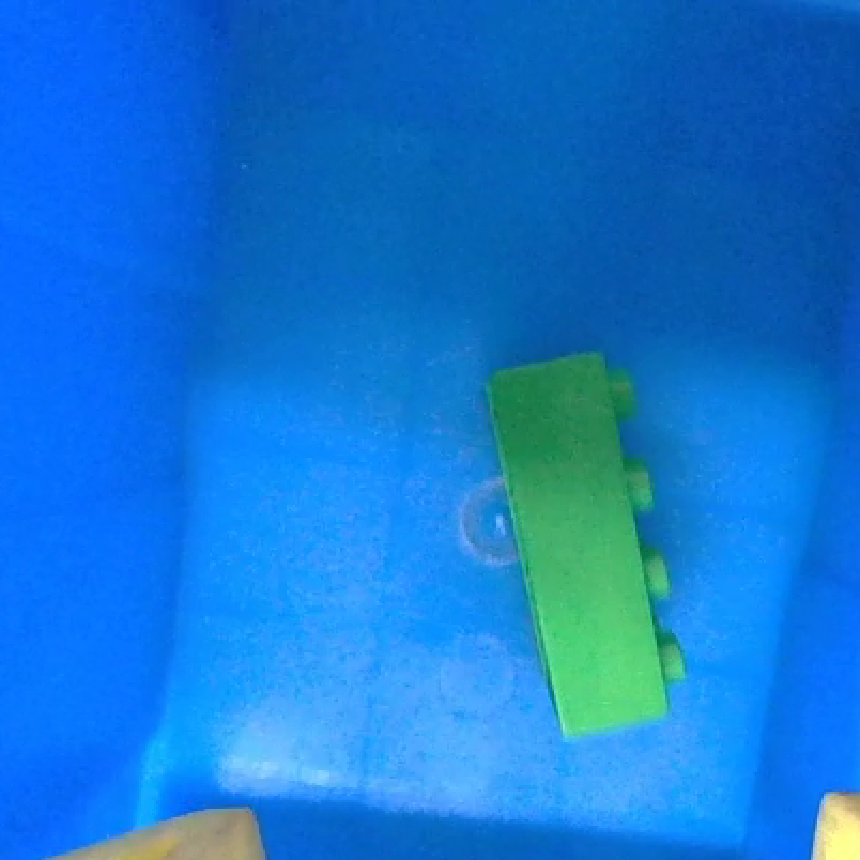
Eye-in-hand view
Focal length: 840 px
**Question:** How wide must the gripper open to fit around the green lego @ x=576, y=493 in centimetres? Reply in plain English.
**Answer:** The real width of the green lego @ x=576, y=493 is roughly 2.0 cm.

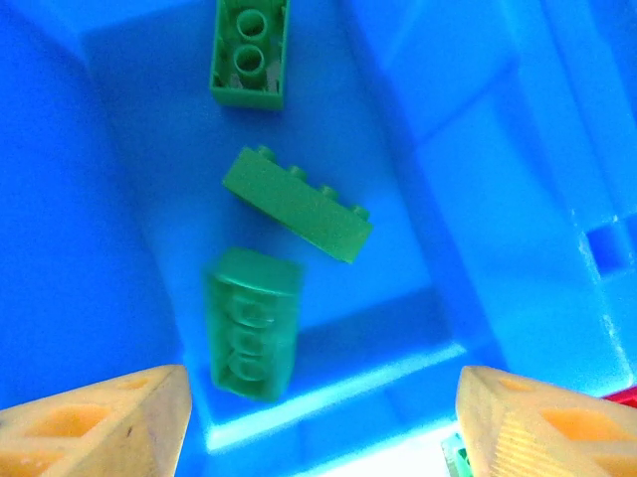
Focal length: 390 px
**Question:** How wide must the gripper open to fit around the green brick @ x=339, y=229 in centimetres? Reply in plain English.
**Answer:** The real width of the green brick @ x=339, y=229 is roughly 1.9 cm.

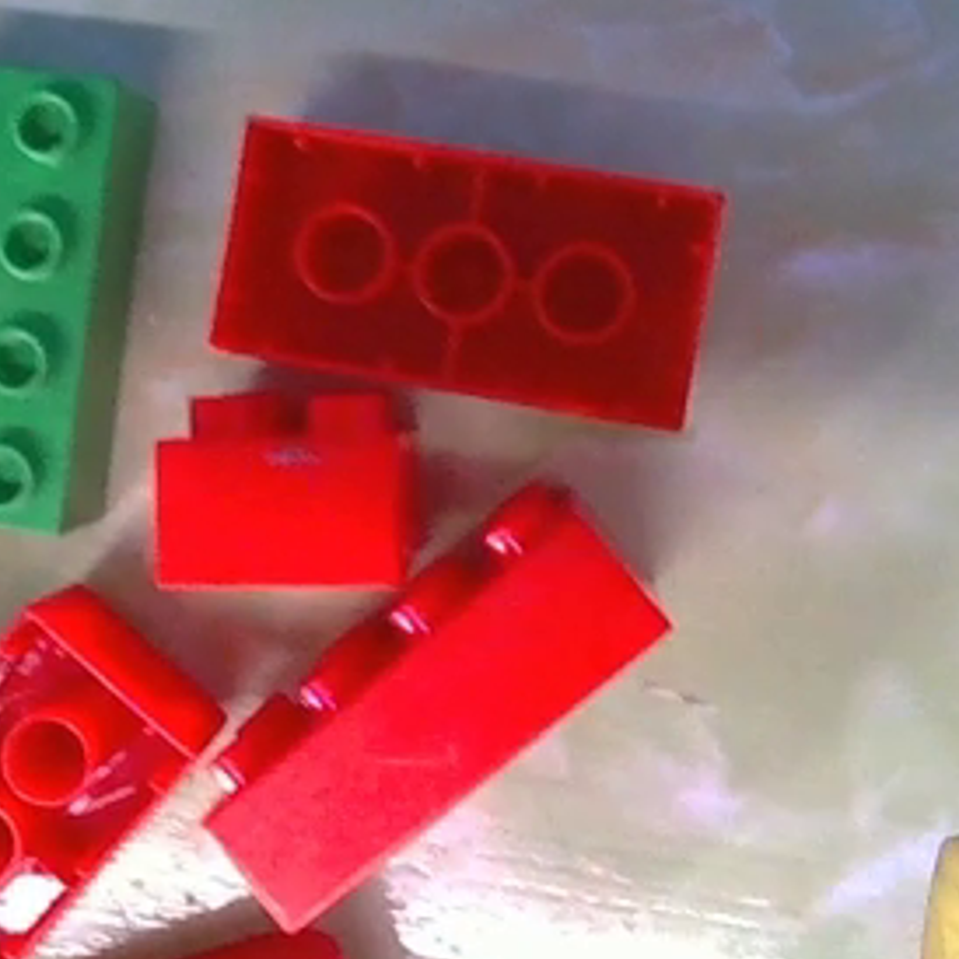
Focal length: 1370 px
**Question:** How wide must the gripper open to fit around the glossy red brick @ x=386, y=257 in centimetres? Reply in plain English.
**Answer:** The real width of the glossy red brick @ x=386, y=257 is roughly 3.2 cm.

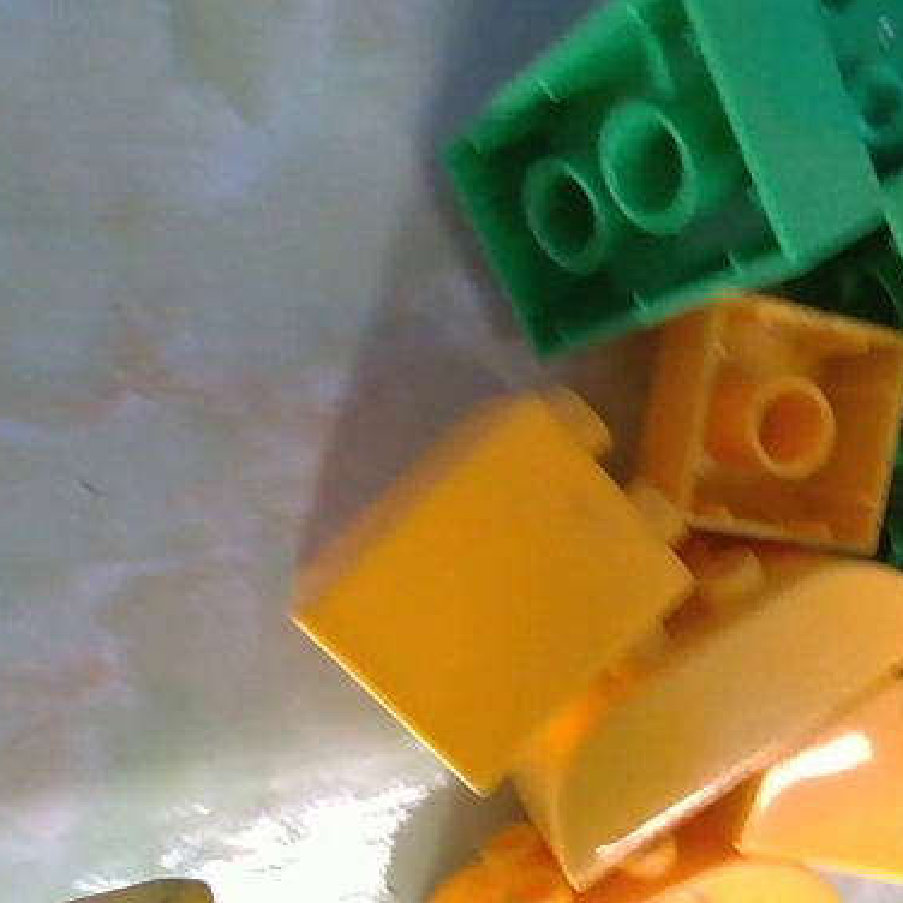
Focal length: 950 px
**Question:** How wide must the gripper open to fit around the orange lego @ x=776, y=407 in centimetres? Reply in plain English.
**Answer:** The real width of the orange lego @ x=776, y=407 is roughly 3.6 cm.

